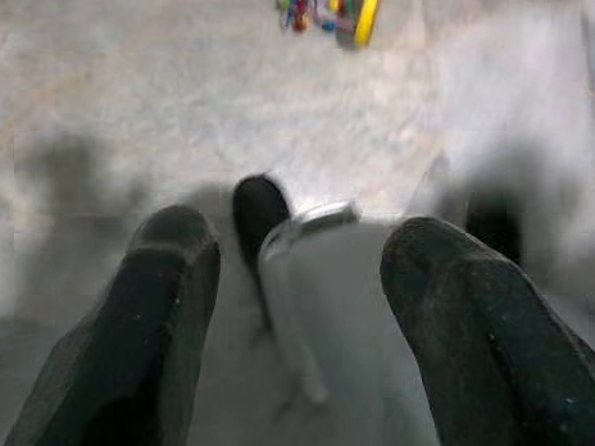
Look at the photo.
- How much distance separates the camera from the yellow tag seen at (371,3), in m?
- Maybe 0.550 metres.
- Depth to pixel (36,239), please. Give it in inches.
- Somewhere near 23.2 inches.
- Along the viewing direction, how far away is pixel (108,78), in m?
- Depth: 0.592 metres.
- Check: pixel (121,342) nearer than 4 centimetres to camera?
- no
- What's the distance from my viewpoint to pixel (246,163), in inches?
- The camera is 24.4 inches from pixel (246,163).
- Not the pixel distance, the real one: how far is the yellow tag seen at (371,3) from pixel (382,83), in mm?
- Roughly 113 millimetres.
